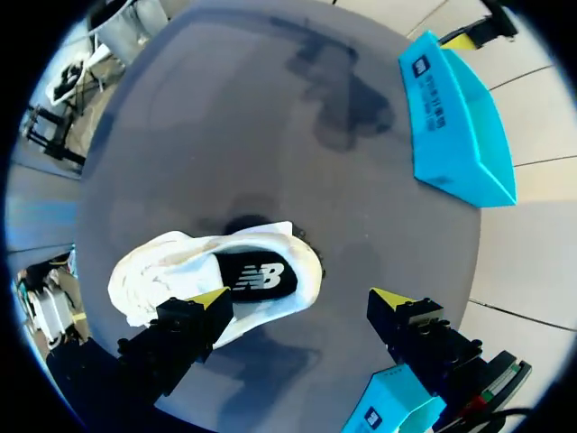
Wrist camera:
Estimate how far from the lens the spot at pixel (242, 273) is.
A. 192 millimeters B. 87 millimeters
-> A.
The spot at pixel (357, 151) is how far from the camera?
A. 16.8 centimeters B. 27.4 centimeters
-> B.
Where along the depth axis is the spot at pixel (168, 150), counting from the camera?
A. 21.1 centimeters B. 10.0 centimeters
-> A.
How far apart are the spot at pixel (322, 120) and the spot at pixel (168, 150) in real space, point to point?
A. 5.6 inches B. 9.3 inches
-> B.
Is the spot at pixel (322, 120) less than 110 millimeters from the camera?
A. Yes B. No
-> B.
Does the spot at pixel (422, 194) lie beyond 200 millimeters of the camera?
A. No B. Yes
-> B.
